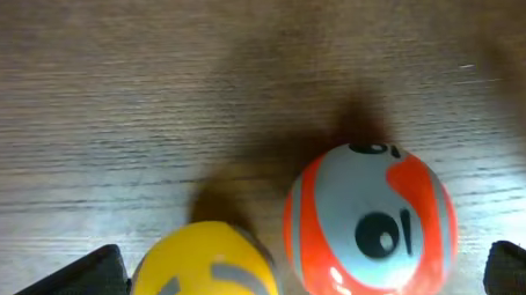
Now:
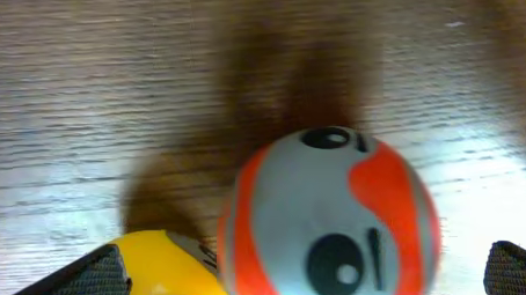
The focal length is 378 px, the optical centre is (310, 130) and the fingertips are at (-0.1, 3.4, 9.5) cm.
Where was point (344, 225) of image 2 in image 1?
[384, 206]
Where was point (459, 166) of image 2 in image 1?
[474, 180]
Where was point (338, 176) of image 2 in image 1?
[379, 173]
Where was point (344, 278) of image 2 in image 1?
[384, 244]
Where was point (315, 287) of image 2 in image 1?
[362, 250]
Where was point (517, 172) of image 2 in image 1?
[523, 189]
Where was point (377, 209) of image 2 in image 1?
[407, 197]
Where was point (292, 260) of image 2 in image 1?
[347, 231]
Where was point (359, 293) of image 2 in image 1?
[394, 256]
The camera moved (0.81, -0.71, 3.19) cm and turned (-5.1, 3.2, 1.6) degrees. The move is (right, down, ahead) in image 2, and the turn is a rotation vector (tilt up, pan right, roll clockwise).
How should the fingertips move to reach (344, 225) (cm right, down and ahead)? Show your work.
Match in image 1: (384, 206)
Lens distortion: small
With the camera's turn undone = (384, 206) rotated by (5.1, -3.2, -1.6) degrees = (363, 169)
Disparity in y = 169 - 225 = -56 px
Pixels from centre = 169 - 130 = 39 px
Depth = (focal length * move down - pixels from centre * move ahead) / disparity = (378 * (-0.71) - 39 * 3.19) / (-56) = (-268.38 - 124.41) / (-56) = -392.79 / (-56) = 7.0 cm
Right of the camera = (x - centre x) * depth / focal length = (344 - 310) * 7.0 / 378 = 0.6 cm
Down from the camera = (y - centre y) * depth / focal length = (225 - 130) * 7.0 / 378 = 1.8 cm
Offset = (right, down, depth) - fingertips = (0.6, 1.8, 7.0) - (-0.1, 3.4, 9.5) = (0.7, -1.6, -2.5) cm
Would the fingertips close on that exact spot? no
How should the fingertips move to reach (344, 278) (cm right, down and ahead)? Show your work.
Match in image 1: (384, 244)
Lens distortion: small
With the camera's turn undone = (384, 244) rotated by (5.1, -3.2, -1.6) degrees = (363, 206)
Disparity in y = 206 - 278 = -72 px
Pixels from centre = 206 - 130 = 76 px
Depth = (focal length * move down - pixels from centre * move ahead) / disparity = (378 * (-0.71) - 76 * 3.19) / (-72) = (-268.38 - 242.44) / (-72) = -510.82 / (-72) = 7.1 cm
Right of the camera = (x - centre x) * depth / focal length = (344 - 310) * 7.1 / 378 = 0.6 cm
Down from the camera = (y - centre y) * depth / focal length = (278 - 130) * 7.1 / 378 = 2.8 cm
Offset = (right, down, depth) - fingertips = (0.6, 2.8, 7.1) - (-0.1, 3.4, 9.5) = (0.7, -0.6, -2.4) cm
Would the fingertips close on that exact spot? maybe
